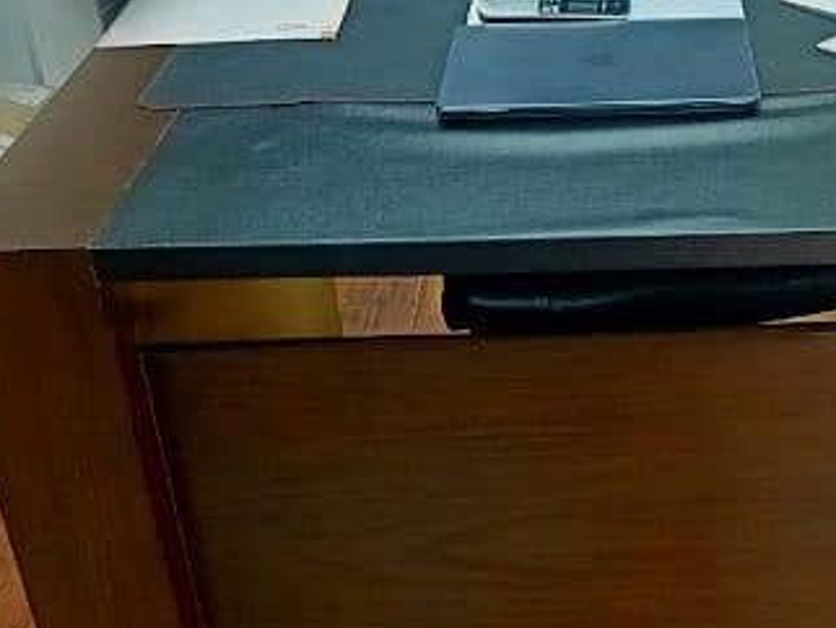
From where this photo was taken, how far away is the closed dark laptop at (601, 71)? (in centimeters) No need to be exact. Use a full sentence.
The closed dark laptop at (601, 71) appears at a camera distance of 192cm.
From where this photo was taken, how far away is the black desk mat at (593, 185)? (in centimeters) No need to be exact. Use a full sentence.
The black desk mat at (593, 185) appears at a camera distance of 173cm.
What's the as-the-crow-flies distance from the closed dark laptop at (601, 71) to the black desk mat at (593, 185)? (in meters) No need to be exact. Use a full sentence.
The closed dark laptop at (601, 71) and the black desk mat at (593, 185) sit about 0.22m from each other.
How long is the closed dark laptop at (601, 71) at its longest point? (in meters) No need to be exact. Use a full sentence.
The maximum extent of the closed dark laptop at (601, 71) is roughly 0.30m.
